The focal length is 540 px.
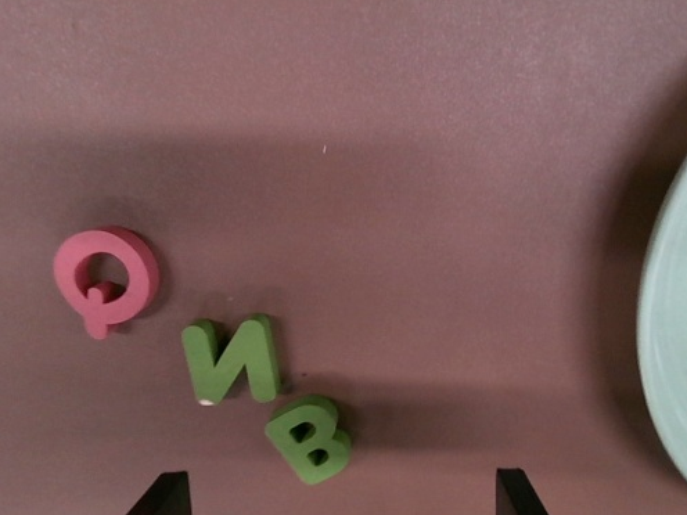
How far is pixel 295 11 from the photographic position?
0.552 feet

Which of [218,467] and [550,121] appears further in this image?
[218,467]

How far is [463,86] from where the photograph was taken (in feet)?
0.554

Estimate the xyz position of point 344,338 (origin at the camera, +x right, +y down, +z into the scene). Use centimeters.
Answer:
(0.0, 2.9, 19.2)

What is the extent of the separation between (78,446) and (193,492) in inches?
1.88

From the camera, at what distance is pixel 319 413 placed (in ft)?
0.629

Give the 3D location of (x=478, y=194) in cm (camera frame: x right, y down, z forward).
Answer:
(4.5, -2.1, 17.6)

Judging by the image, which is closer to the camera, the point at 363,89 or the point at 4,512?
the point at 363,89

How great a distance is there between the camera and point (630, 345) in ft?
0.600

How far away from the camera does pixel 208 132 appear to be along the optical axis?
0.179 meters

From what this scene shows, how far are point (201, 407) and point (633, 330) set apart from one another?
16.1 cm

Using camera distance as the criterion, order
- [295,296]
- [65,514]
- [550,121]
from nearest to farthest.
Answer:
[550,121], [295,296], [65,514]

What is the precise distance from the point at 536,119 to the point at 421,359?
9.0 cm

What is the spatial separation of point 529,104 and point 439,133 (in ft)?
0.097

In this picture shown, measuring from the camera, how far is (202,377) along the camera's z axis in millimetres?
191

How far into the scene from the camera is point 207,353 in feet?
0.621

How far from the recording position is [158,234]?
0.618 feet

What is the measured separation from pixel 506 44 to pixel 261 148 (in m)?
0.084

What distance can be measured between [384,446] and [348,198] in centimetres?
9.5

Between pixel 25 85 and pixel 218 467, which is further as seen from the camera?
pixel 218 467

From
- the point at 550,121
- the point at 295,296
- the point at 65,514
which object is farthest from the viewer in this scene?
the point at 65,514

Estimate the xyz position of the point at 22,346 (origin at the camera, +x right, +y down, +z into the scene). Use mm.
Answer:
(-118, 33, 203)

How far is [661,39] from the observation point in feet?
0.525
